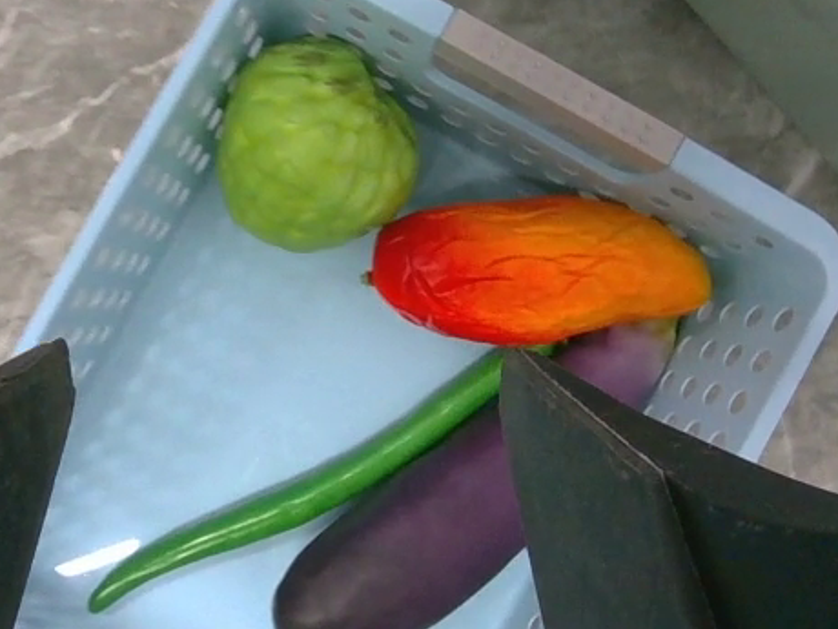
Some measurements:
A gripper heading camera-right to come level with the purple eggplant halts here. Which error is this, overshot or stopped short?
Stopped short.
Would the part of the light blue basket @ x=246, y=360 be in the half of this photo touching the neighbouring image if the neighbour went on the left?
Yes.
